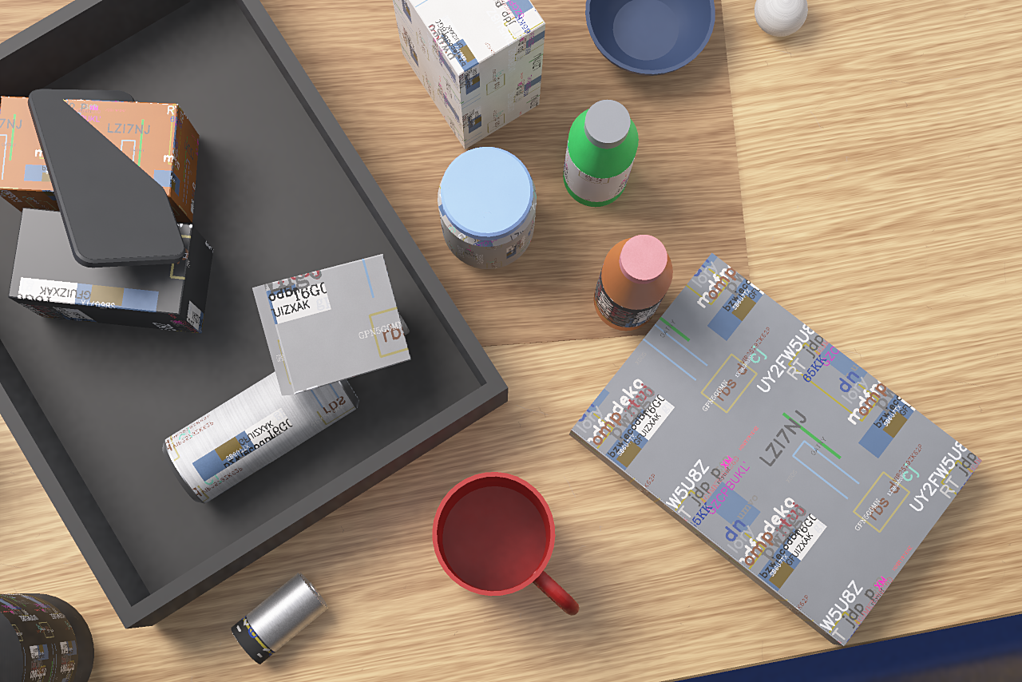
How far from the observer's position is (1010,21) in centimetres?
111.1

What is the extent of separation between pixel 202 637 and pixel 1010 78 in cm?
73.3

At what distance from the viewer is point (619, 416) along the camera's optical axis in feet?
3.35

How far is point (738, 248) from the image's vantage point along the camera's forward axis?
1077 mm

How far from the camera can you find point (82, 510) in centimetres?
98.7

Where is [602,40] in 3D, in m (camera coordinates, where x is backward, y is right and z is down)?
(-1.088, 0.069, -0.227)

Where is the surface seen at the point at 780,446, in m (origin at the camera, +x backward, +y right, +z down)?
(-1.018, 0.190, 0.075)

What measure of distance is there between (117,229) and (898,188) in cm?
57.0

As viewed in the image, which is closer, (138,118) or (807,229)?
(138,118)

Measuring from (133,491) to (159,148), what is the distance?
9.70 inches

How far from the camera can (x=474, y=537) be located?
1.04 meters

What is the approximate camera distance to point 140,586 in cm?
101.6

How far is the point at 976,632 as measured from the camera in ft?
3.93

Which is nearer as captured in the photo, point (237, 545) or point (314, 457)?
point (237, 545)

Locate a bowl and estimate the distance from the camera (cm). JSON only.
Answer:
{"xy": [650, 32], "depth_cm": 110.1}

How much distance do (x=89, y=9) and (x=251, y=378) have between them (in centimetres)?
28.7

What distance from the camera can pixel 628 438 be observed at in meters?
1.02

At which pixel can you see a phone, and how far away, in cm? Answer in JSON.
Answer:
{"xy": [102, 188], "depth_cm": 97.9}
